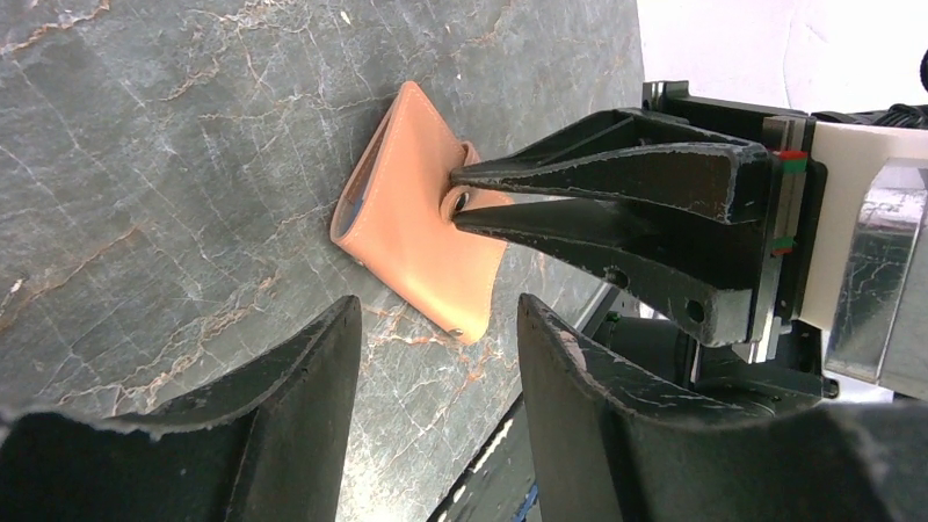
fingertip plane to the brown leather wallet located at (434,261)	5.2 cm.
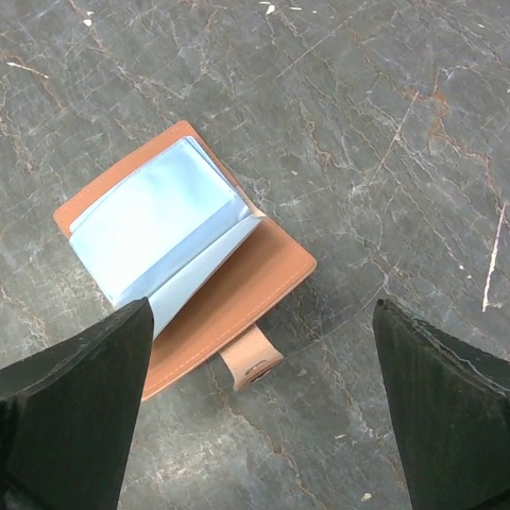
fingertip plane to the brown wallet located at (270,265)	5.3 cm.
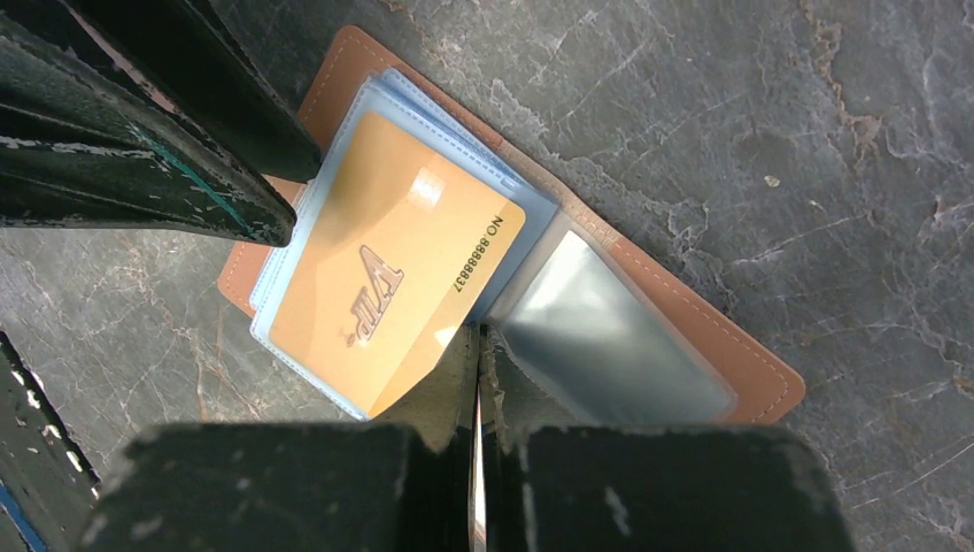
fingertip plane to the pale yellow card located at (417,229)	1.8 cm.
